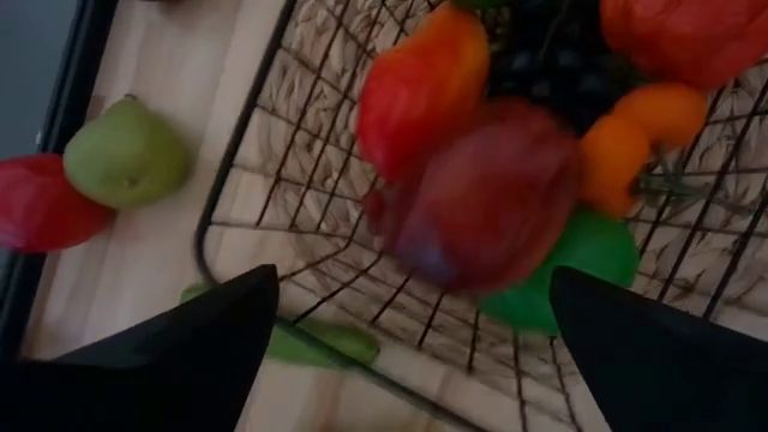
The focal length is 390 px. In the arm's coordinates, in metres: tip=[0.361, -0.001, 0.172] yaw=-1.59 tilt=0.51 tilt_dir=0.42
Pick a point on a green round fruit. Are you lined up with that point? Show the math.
Green round fruit: pixel (595, 250)
Going straight down, the gripper lands at: (442, 278)
Gap right in the picture ≈ 0.074 m
Gap up in the picture ≈ 0.012 m
Picture right, in the arm's axes = (cos(yaw), sin(yaw)) = (cos(-1.59), sin(-1.59)) = (-0.019, -1.000)
Picture up, in the arm's axes = (-sin(yaw), cos(yaw)) = (1.000, -0.019)
Move = gap right × picture right + gap up × picture up = 0.074 × (-0.019, -1.000) + 0.012 × (1.000, -0.019) = (0.011, -0.074) m
Goal = tip + move = (0.361, -0.001) + (0.011, -0.074) = (0.372, -0.075) m
Distance to move = √(0.011² + (-0.074)²) = 0.075 m
Lined up (within 0.02 m)? 0.075 ≥ 0.02, so no
